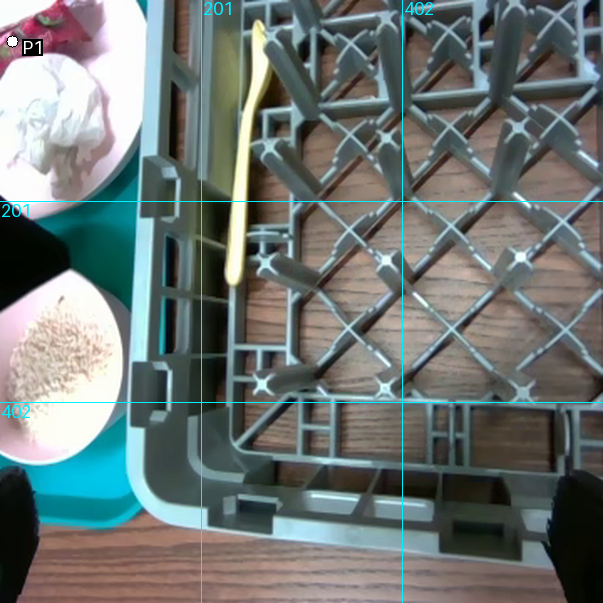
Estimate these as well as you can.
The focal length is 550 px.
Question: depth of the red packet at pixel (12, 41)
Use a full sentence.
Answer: Relative to the camera, the red packet at pixel (12, 41) sits at a depth of 13.8 inches.

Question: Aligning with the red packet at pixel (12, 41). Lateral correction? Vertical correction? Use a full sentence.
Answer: To point right at the red packet at pixel (12, 41), I need to shift 7.3 inches to the left and 3.1 inches up.

